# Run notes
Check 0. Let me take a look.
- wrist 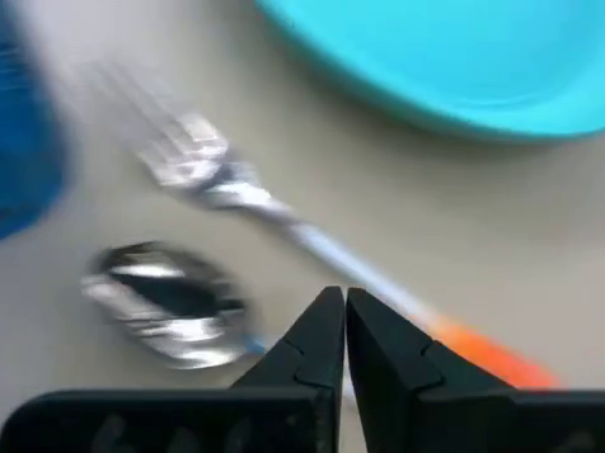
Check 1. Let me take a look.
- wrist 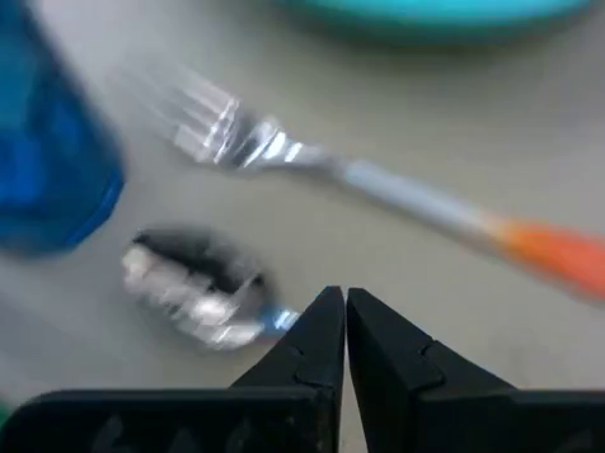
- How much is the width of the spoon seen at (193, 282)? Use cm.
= 3.3
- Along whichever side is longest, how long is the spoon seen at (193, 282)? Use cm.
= 5.9
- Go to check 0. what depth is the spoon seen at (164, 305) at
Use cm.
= 13.2
